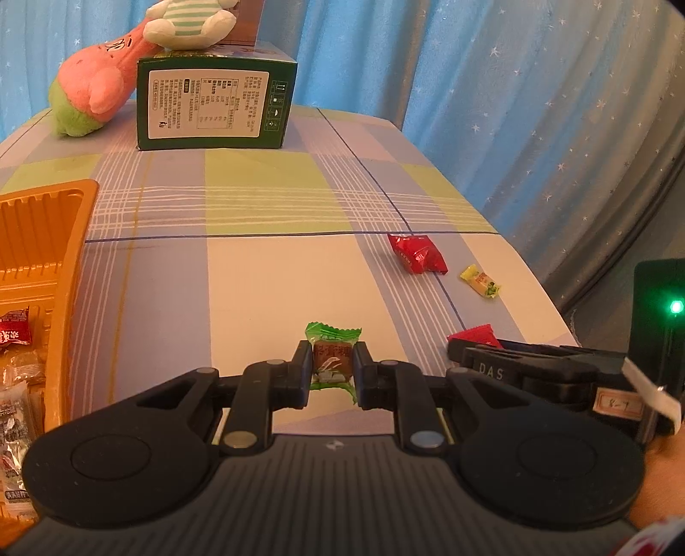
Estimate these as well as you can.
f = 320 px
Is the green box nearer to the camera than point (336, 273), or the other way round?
point (336, 273)
